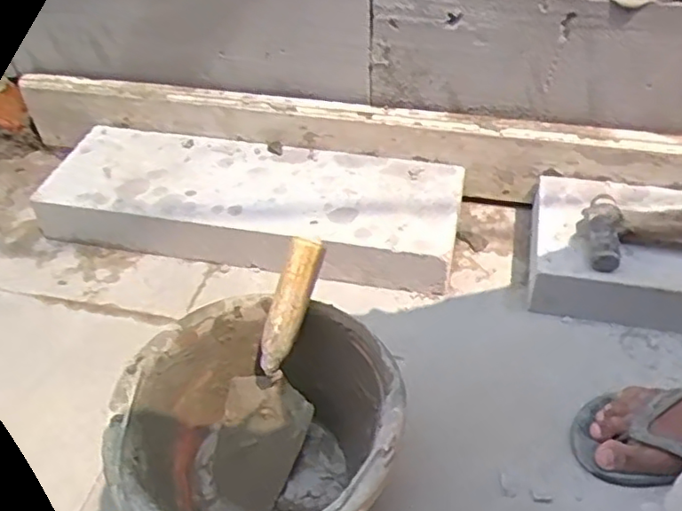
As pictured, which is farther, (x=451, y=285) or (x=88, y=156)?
(x=88, y=156)

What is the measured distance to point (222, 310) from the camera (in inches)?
25.39

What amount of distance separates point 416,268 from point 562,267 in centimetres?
17.9

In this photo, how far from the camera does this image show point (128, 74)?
970mm

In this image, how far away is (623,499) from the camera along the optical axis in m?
0.639

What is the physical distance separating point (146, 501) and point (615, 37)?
2.418ft

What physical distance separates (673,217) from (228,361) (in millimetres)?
549

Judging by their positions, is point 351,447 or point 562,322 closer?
point 351,447

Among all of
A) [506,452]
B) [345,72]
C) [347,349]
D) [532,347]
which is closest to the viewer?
[347,349]

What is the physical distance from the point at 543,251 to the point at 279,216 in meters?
0.344

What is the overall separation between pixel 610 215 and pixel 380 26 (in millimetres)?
387

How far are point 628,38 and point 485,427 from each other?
1.656 feet

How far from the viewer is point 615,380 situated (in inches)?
30.09

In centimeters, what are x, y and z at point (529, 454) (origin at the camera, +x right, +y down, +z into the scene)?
(20.7, 21.9, 71.2)

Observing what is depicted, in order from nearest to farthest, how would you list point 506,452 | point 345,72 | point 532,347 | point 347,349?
point 347,349 < point 506,452 < point 532,347 < point 345,72

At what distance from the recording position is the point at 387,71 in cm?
91.1

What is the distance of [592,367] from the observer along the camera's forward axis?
2.566ft

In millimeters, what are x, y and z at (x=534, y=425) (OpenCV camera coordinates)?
(222, 196, 746)

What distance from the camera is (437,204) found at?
2.903ft

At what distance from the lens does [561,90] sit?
0.865m

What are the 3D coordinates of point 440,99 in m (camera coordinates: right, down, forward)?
(0.140, -0.220, 0.916)

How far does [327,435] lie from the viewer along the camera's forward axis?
663mm

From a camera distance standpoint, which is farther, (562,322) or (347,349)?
(562,322)
